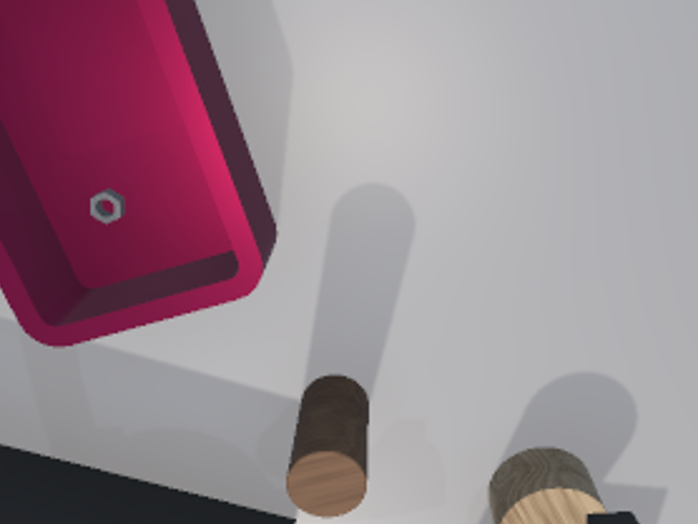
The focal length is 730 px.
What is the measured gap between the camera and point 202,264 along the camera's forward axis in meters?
0.254

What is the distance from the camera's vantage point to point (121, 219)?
25.7 centimetres

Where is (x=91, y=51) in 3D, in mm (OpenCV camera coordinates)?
(-80, -66, 238)

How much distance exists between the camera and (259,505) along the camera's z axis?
301 mm

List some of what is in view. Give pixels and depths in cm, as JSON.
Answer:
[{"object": "cylinder", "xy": [330, 447], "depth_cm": 23.4}, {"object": "tray", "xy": [74, 114], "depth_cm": 24.5}, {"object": "nut", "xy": [104, 214], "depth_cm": 25.3}]

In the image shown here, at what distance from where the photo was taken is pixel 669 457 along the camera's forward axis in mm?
286

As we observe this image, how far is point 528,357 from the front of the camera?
0.273 m

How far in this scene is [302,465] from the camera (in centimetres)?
23.4

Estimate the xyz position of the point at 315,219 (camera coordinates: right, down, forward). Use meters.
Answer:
(-0.011, -0.015, 0.257)

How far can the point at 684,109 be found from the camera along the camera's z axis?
23.9cm

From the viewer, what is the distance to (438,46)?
0.772 feet
